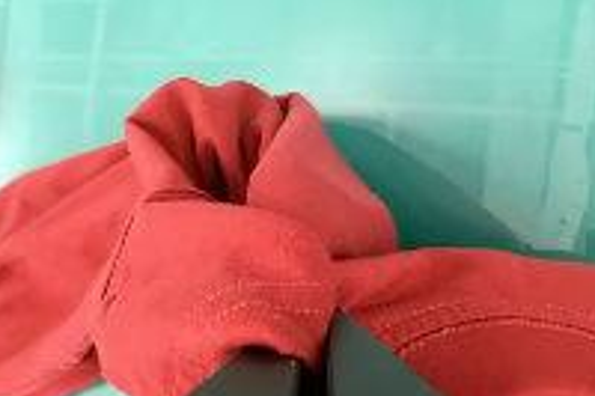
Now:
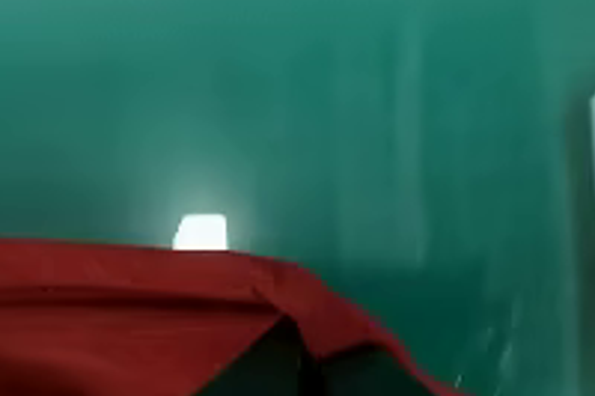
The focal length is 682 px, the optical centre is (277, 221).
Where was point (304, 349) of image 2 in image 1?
on the gripper
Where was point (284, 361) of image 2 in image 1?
on the gripper
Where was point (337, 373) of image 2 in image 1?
on the gripper
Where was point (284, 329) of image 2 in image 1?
on the gripper
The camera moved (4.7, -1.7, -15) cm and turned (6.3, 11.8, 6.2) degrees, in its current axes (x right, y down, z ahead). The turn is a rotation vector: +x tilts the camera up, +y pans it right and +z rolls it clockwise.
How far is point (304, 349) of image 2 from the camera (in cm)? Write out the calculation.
In image 1: it moves with the camera, so can't triangulate
Depth ≈ 13.8 cm
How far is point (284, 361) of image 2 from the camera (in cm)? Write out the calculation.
In image 1: it moves with the camera, so can't triangulate
Depth ≈ 12.9 cm
